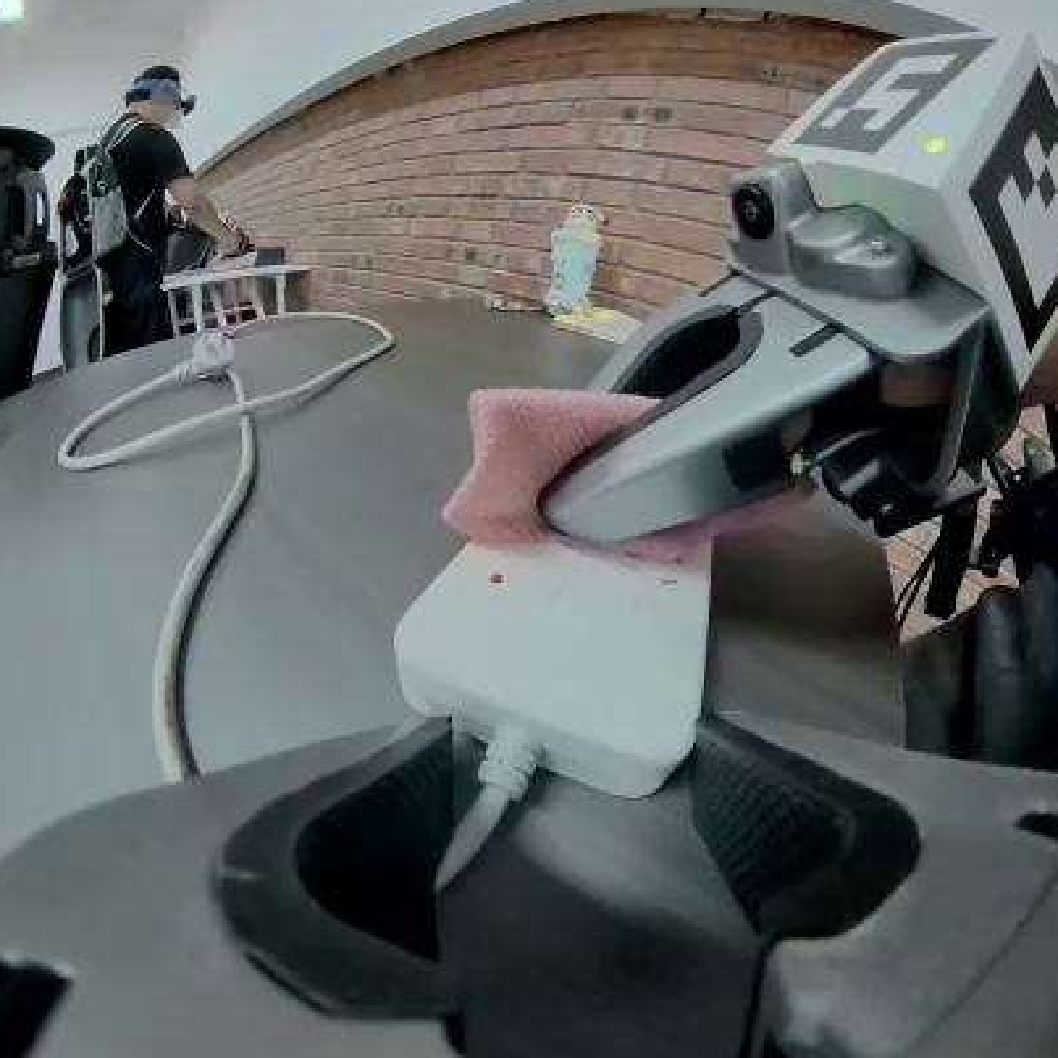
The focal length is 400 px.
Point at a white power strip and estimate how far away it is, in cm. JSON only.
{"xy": [547, 641], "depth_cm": 10.5}
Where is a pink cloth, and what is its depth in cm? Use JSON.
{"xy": [529, 431], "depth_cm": 11.1}
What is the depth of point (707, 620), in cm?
12.8
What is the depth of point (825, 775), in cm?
5.2
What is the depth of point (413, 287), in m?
1.082
